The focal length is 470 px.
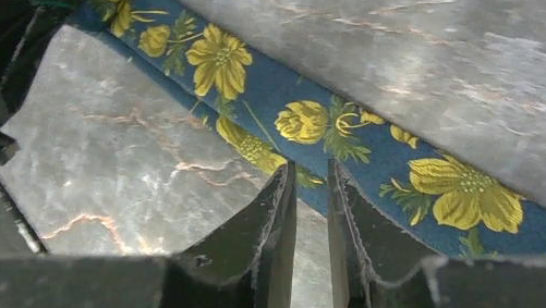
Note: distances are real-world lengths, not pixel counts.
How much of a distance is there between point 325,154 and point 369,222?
112mm

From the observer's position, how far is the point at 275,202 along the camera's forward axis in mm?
108

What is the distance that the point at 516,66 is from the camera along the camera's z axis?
17.2 centimetres

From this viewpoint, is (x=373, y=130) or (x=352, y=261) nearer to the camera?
(x=352, y=261)

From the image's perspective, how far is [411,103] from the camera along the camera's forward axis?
19.4cm

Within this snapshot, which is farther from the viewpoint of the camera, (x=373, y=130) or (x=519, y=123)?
(x=373, y=130)

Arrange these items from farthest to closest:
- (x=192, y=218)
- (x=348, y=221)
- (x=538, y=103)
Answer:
(x=192, y=218), (x=538, y=103), (x=348, y=221)

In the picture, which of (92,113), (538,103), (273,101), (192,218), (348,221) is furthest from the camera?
(92,113)

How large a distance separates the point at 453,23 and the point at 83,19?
0.19 m

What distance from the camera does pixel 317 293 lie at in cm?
21.5

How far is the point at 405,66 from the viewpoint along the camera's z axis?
196mm

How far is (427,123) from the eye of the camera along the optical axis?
190 millimetres

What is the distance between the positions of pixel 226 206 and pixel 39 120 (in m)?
0.16

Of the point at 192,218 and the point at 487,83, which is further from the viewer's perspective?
the point at 192,218

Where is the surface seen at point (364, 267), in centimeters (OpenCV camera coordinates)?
(1.4, 1.7, 7.0)

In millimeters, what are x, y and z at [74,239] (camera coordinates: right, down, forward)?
(-120, 52, 303)

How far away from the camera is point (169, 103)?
0.27 metres

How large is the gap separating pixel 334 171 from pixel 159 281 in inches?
4.14

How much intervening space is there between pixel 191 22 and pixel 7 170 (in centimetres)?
18.7

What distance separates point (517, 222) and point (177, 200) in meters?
0.17

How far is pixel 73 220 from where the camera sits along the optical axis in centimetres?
30.4

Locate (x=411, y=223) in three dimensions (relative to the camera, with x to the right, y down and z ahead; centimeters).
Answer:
(5.4, 2.7, 18.2)

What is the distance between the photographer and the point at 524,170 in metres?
0.17
